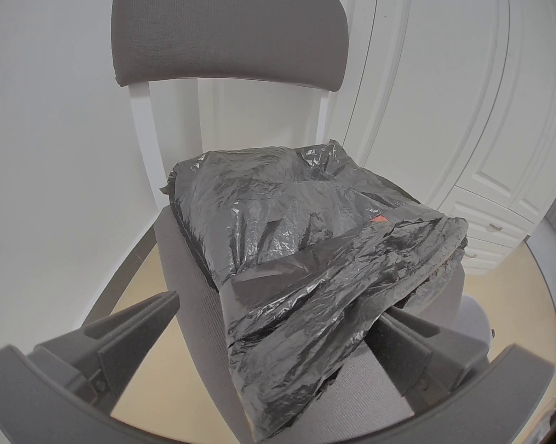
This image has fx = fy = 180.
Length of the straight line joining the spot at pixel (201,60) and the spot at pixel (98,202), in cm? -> Approximately 48.8 cm.
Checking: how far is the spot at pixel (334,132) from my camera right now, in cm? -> The camera is 41.9 cm from the spot at pixel (334,132).
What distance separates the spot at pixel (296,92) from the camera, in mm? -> It's roughly 360 mm from the lens.
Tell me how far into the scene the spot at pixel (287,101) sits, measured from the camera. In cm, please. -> Somewhere near 38.0 cm.
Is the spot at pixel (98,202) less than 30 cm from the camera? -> no
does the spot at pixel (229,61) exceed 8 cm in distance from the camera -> yes
